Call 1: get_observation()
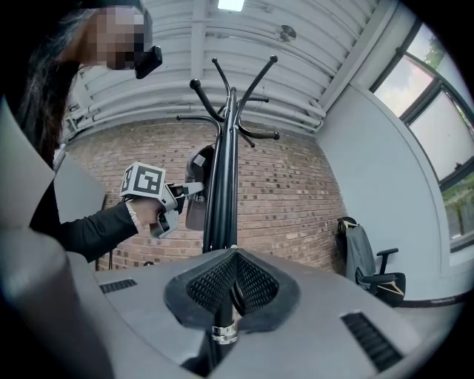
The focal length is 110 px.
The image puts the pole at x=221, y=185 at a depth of 179mm.
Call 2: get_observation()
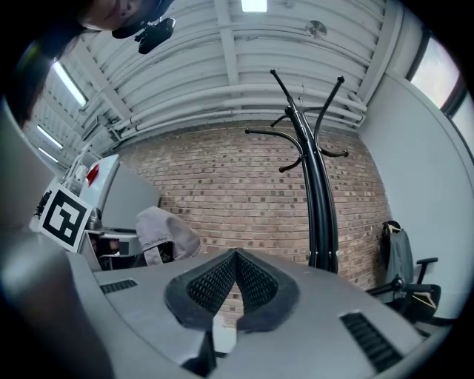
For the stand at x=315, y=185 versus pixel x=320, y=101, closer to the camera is the stand at x=315, y=185.
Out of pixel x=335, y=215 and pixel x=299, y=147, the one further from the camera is pixel x=299, y=147.
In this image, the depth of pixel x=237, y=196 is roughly 934mm.
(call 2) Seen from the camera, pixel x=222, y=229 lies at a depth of 848mm.
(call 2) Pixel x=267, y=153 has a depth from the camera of 1080mm.
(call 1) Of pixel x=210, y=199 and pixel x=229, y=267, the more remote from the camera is pixel x=210, y=199.
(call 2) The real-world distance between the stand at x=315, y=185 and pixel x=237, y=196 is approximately 736mm.
